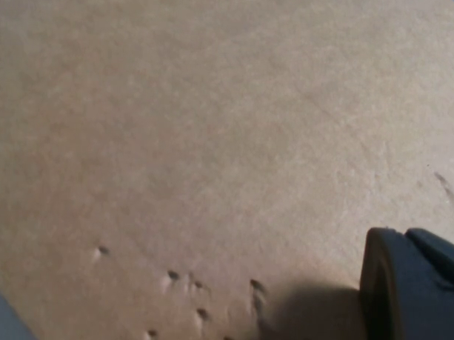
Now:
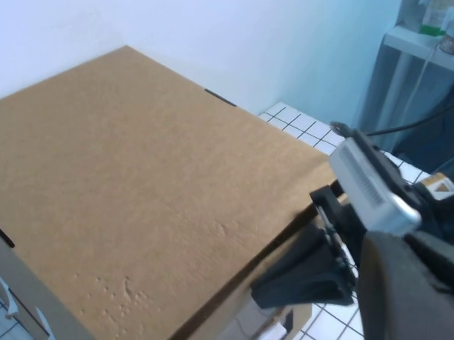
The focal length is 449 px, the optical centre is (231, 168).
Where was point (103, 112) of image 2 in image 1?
out of view
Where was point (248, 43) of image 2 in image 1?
out of view
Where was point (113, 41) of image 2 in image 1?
out of view
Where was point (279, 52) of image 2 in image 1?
out of view
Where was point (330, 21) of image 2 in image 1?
out of view
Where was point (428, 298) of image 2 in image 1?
on the gripper
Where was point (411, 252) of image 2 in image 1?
on the gripper
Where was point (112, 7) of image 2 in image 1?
out of view
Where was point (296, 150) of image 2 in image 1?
out of view
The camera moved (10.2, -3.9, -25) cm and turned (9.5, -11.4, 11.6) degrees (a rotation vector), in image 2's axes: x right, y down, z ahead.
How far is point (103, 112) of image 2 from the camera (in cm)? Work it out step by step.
Match in image 1: out of view, so can't triangulate
Depth by eye ≈ 49.9 cm
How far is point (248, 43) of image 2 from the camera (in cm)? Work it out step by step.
Match in image 1: out of view, so can't triangulate
Depth by eye ≈ 82.9 cm
